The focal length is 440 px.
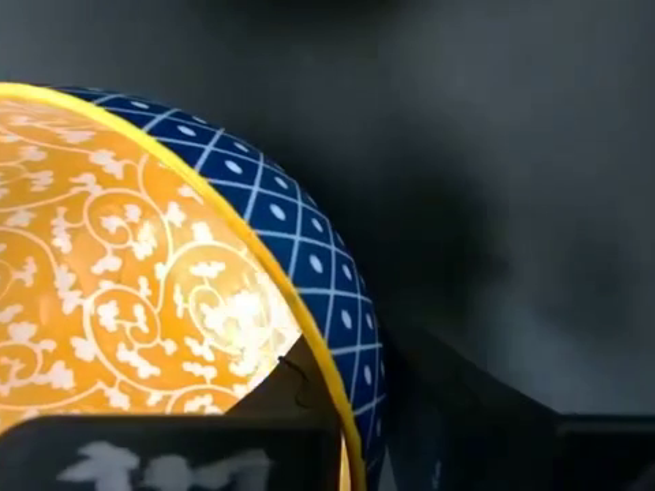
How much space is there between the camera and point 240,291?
0.411 feet

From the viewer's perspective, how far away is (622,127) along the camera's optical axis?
0.11 metres

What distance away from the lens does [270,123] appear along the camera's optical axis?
12.9 centimetres

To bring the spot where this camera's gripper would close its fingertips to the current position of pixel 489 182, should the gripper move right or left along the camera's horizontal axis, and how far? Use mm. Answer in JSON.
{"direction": "right", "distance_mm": 37}

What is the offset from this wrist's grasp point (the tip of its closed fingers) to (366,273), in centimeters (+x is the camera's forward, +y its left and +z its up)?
(2.3, -0.4, 1.1)

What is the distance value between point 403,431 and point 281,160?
0.08m

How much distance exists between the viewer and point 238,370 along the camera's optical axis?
5.02 inches

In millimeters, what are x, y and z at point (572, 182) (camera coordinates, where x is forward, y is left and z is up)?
(119, -65, 17)

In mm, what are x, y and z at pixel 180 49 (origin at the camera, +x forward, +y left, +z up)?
(130, 44, 58)

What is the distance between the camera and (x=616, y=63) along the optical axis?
0.11 metres

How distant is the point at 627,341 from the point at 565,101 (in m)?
0.07

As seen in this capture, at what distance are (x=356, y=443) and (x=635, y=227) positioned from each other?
0.324 feet

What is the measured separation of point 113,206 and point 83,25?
0.06 m

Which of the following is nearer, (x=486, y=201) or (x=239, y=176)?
(x=239, y=176)

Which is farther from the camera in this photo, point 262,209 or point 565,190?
point 565,190

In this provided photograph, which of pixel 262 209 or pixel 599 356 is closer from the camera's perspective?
pixel 262 209

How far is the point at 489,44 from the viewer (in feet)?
0.38

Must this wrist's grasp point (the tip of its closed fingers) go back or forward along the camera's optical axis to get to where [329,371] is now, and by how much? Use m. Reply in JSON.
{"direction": "back", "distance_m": 0.043}

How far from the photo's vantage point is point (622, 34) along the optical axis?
0.11m

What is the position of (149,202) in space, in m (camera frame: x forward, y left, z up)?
(0.124, 0.051, 0.012)

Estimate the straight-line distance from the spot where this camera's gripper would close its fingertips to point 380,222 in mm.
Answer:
33

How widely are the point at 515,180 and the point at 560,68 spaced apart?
0.098 ft

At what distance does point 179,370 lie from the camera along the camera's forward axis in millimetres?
130

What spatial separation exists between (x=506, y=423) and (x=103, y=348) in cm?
12.1

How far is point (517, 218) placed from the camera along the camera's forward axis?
12.3 centimetres
